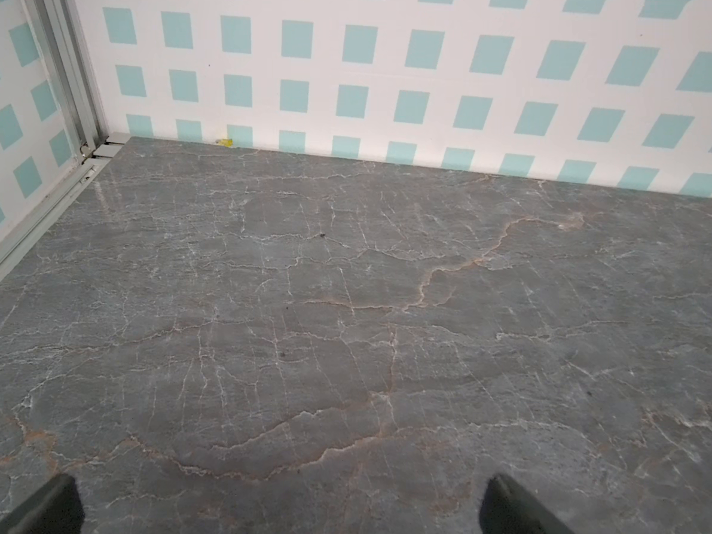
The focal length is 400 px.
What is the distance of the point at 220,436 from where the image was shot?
0.20 metres

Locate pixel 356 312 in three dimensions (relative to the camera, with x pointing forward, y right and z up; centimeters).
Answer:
(27.1, -0.2, -2.8)

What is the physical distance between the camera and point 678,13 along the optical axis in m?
0.39

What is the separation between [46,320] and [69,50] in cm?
28.9

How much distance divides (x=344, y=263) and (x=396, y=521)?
0.534 ft

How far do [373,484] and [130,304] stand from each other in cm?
18.0

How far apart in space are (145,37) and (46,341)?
308 mm

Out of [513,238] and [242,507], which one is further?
[513,238]

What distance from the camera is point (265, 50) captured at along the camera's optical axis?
390mm

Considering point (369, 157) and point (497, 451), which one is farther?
point (369, 157)

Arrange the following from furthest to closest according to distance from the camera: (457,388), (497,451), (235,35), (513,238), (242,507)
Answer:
(235,35)
(513,238)
(457,388)
(497,451)
(242,507)

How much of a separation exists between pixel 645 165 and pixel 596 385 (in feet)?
0.99

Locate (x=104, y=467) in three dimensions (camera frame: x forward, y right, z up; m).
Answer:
(0.173, -0.121, -0.091)

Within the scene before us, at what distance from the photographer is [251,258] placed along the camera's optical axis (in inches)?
11.54

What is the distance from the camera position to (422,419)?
0.23 m

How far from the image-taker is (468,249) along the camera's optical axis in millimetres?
336

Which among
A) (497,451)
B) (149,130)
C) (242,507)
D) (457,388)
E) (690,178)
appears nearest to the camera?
(242,507)

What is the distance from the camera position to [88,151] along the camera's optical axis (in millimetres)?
405

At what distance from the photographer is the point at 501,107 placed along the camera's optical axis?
43.1 cm

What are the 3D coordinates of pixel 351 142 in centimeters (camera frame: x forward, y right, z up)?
(44.9, -0.8, 12.8)

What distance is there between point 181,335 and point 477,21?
1.166 feet

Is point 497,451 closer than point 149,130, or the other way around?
point 497,451

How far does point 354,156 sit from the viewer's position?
0.46 meters
